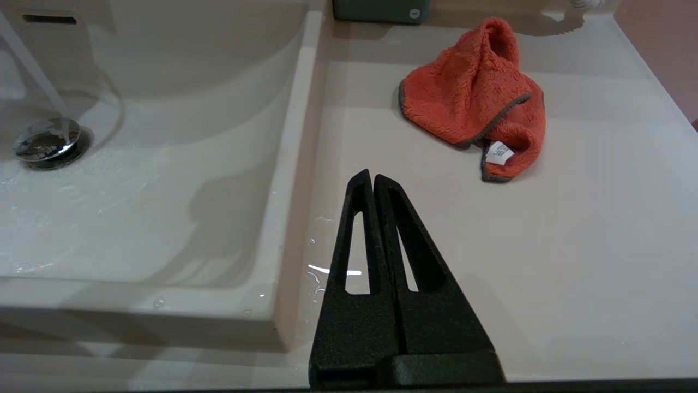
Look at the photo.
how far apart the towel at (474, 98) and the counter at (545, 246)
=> approx. 13.1 centimeters
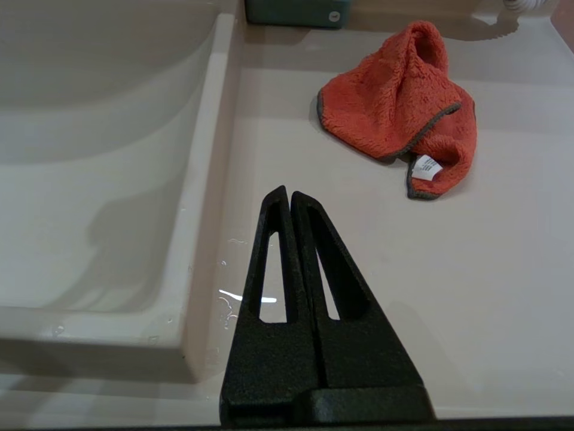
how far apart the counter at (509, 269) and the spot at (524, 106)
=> approx. 17.5 centimeters
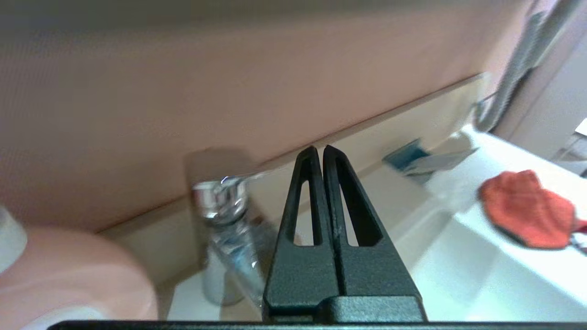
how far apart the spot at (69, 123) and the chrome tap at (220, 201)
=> approx. 10.6 centimeters
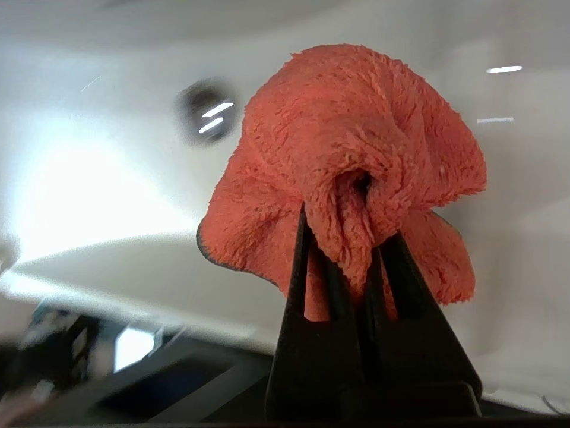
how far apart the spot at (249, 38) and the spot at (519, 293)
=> approx. 31.1 centimeters
